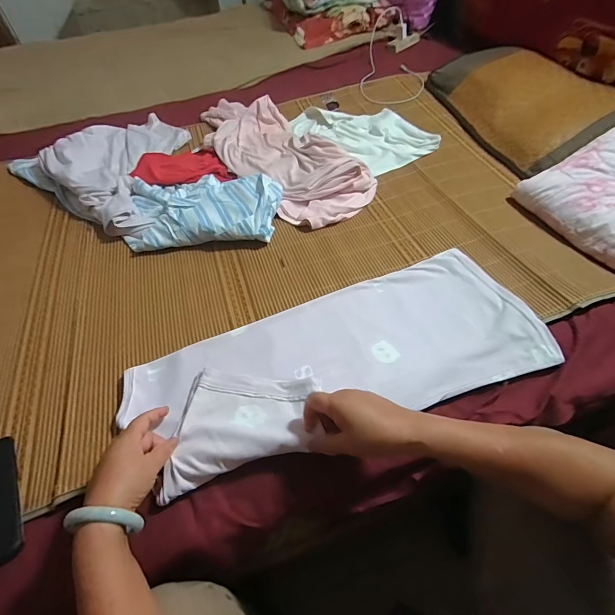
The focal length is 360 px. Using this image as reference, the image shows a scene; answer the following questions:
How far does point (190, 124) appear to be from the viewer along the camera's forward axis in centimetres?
112.1

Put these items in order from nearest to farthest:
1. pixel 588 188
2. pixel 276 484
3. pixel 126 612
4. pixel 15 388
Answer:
1. pixel 126 612
2. pixel 276 484
3. pixel 15 388
4. pixel 588 188

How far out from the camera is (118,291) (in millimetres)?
702

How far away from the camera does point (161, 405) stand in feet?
1.719

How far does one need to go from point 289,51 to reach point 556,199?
1.228 m

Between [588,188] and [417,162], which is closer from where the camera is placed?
[588,188]

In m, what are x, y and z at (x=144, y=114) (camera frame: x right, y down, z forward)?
(-0.498, -0.591, 1.106)

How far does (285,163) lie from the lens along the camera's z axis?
89.5cm

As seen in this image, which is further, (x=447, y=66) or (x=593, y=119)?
(x=447, y=66)

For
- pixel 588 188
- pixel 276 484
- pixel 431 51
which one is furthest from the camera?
pixel 431 51

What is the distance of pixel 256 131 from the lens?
1.021 metres

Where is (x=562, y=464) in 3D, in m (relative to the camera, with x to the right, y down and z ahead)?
(0.252, 0.155, 0.358)

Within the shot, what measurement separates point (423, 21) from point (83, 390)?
1.706 m

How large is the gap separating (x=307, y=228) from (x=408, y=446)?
521mm

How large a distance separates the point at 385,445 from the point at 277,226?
1.747 feet

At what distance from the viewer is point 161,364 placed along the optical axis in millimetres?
574

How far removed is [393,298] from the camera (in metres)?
0.641

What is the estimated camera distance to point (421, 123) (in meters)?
1.075

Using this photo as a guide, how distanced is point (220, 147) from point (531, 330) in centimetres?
83.6

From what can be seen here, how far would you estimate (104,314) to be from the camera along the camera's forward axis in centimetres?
66.2

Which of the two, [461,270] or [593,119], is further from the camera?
[593,119]

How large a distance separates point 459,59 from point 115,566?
1487mm

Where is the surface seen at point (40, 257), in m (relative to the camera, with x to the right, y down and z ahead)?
(-0.568, -0.106, 0.769)
